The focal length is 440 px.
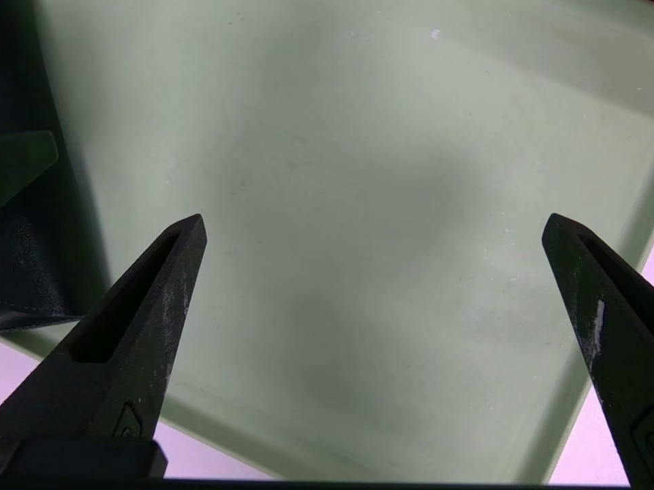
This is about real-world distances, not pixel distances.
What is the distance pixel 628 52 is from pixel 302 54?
156 mm

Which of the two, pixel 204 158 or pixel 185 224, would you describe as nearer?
pixel 185 224

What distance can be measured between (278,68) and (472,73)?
0.10 metres

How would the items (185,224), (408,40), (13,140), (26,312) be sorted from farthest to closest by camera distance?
(408,40) → (26,312) → (13,140) → (185,224)

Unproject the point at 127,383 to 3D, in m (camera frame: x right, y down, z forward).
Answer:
(-0.033, 0.023, 0.072)

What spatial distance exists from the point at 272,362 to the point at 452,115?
5.92 inches

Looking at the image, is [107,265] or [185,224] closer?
[185,224]

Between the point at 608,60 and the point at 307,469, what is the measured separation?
24.4 centimetres

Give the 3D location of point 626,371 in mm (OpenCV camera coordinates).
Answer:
(55, 23, 79)

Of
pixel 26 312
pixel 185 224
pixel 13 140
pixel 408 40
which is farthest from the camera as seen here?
pixel 408 40

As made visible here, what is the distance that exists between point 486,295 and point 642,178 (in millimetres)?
90

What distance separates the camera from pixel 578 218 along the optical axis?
205mm

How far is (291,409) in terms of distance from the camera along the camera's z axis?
0.22 meters

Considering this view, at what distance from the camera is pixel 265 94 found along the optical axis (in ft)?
0.74

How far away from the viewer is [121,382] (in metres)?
0.07

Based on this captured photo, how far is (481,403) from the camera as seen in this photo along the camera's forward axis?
0.682 ft

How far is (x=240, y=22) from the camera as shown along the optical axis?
227 mm

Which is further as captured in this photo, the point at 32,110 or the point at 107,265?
the point at 107,265

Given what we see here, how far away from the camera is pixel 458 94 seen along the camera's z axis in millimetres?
214

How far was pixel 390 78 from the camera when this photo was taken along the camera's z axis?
0.714 ft

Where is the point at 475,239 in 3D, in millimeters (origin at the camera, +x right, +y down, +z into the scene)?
(71, -3, 211)

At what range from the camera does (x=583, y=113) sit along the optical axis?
0.678ft

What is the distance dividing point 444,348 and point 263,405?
94 millimetres
